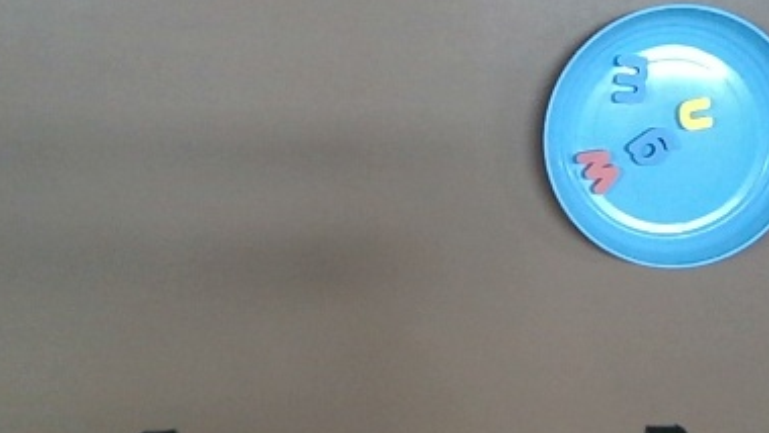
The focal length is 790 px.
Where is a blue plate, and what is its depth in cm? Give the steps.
Location: (676, 122)
Edge pixels: (677, 5), (677, 266)
Size in the image = 266 − 5 = 261 px
Actual size ≈ 19.7 cm
Depth = focal length × actual size / size in the image = 790 × 19.7 / 261 = 59.6 cm
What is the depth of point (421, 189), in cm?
61.5
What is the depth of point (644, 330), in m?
0.628
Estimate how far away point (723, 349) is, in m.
0.629
